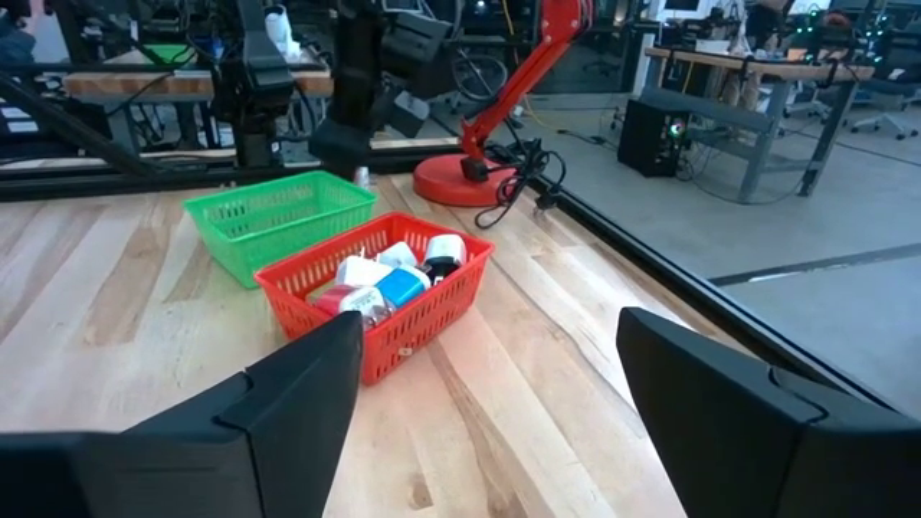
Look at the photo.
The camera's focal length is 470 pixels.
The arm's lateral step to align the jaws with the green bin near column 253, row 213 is twenty-two centimetres to the left.
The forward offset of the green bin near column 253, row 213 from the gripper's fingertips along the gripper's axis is thirty-seven centimetres.
